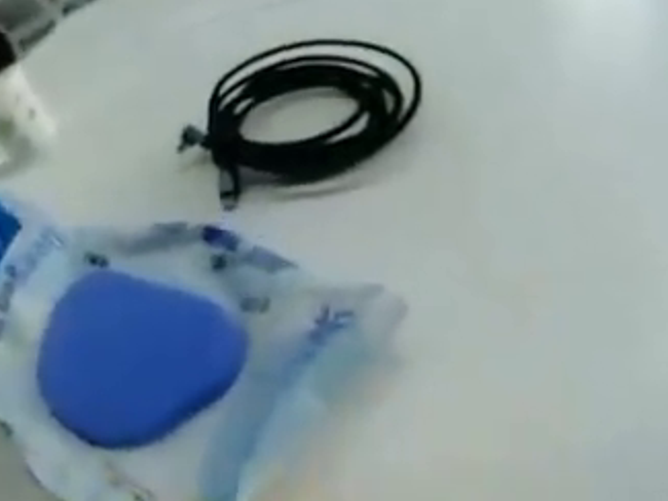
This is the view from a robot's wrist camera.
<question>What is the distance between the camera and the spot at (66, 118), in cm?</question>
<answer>I'd say 36.6 cm.</answer>
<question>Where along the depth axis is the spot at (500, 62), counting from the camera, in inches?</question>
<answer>I'd say 9.3 in.</answer>
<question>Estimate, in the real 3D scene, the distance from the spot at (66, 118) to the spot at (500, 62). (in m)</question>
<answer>It's about 0.385 m.</answer>
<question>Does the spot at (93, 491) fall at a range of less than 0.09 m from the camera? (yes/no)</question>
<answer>no</answer>
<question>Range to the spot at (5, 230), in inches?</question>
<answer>Around 8.8 in.</answer>
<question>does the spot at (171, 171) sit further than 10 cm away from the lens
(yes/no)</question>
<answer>yes</answer>
